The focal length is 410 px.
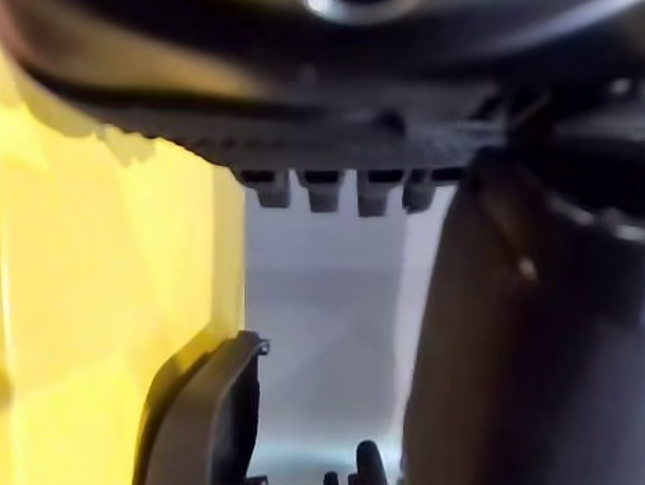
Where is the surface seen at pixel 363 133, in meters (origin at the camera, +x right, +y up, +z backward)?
(0.006, 0.015, -0.058)

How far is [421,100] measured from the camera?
0.163ft

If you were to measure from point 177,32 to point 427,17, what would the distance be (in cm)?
2.6

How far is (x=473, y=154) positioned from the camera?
0.061 metres

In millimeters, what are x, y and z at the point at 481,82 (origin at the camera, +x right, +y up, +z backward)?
(18, 18, -47)

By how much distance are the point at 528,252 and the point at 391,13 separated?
1.18 inches

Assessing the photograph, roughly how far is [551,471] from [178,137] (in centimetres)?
6.8

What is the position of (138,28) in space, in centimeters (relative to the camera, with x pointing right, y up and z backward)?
(-1.9, 2.2, -4.5)

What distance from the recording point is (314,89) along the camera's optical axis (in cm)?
4.8

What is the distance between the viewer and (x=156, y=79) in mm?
49

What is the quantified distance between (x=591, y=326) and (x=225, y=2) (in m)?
0.051

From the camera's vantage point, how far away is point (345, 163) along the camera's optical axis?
75 millimetres

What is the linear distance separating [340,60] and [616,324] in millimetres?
40

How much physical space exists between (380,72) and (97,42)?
31 millimetres

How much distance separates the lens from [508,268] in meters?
0.049

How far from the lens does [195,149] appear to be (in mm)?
71

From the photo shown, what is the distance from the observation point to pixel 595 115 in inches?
1.99

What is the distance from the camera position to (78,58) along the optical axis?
1.92 inches
